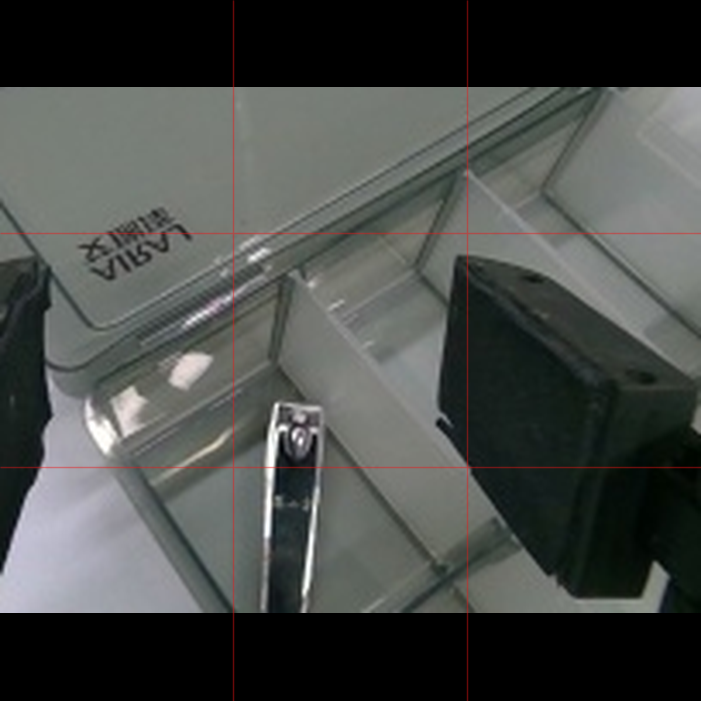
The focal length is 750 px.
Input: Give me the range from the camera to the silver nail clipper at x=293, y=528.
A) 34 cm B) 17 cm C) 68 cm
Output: B)
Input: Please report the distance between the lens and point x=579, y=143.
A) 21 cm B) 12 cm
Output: A)
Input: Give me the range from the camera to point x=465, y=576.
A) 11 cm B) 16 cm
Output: B)
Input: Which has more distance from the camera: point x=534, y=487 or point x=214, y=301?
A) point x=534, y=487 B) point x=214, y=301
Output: B)
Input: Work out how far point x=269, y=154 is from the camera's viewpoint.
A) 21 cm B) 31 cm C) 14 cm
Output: A)
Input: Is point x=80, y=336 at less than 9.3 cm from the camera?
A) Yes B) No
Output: B)
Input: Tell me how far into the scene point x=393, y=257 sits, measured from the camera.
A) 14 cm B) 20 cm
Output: B)
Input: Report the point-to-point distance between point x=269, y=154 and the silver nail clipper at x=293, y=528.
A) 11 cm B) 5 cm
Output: A)
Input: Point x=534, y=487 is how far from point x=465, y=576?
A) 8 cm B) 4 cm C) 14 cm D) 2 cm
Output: A)
